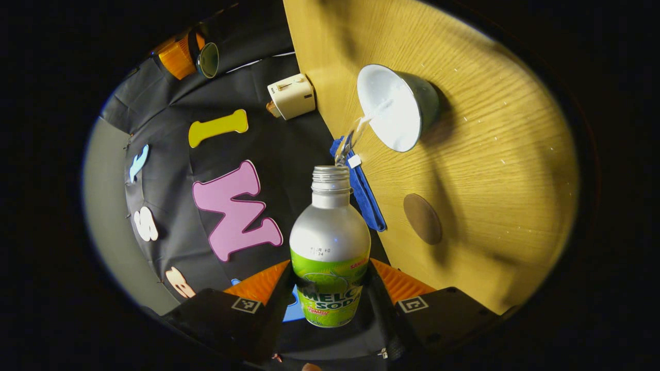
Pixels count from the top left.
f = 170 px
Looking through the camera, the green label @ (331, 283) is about 10.2 centimetres away.
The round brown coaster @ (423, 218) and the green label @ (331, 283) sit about 20.2 centimetres from each other.
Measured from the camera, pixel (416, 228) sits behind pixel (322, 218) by 16.0 centimetres.
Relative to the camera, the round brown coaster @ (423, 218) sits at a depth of 23.5 centimetres.
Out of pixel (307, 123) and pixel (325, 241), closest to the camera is pixel (325, 241).
